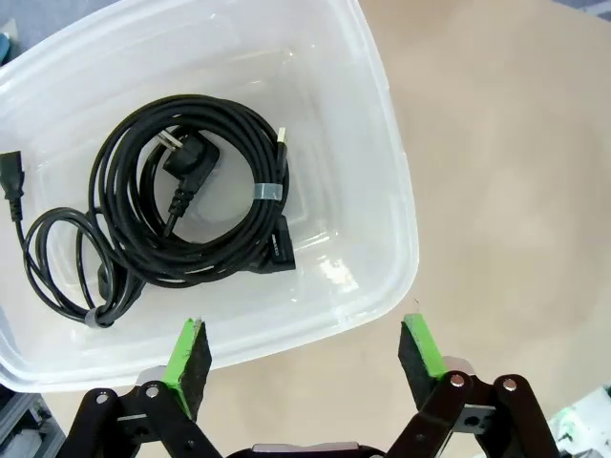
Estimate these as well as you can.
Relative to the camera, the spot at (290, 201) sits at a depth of 11.0 inches.
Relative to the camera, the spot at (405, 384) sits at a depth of 13.6 inches.
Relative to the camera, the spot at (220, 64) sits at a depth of 9.5 inches.
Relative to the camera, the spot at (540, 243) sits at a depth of 12.8 inches.
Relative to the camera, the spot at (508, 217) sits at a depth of 12.3 inches.
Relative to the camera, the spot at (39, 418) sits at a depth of 42.8 inches.
